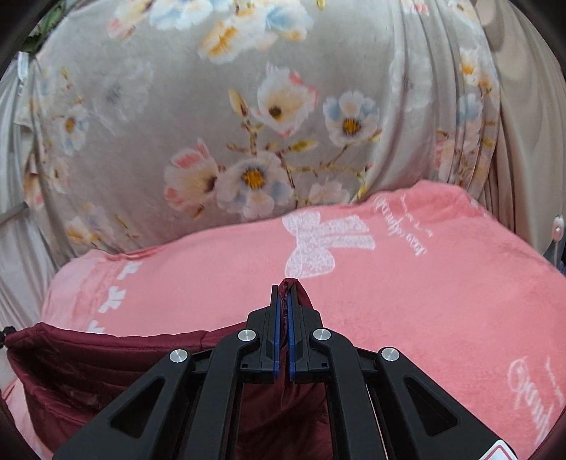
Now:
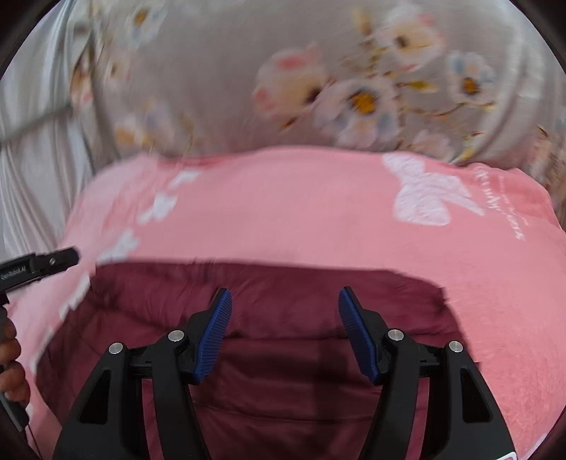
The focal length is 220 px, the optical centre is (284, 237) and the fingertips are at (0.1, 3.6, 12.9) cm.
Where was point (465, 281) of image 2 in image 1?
[343, 319]
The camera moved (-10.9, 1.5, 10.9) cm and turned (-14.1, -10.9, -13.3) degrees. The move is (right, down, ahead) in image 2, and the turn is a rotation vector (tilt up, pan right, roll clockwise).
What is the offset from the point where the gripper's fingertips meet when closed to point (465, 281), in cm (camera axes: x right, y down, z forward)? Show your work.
In image 1: (343, 319)
Lens distortion: too large to triangulate
Depth by eye ~ 21.0 cm
Right of the camera ~ 23.8 cm
Down from the camera ~ 5.8 cm
Offset = (right, down, depth) - fingertips = (23.8, 5.8, 21.0) - (0.1, 3.6, 12.9) = (23.7, 2.2, 8.1) cm
Would the fingertips close on that exact spot? no
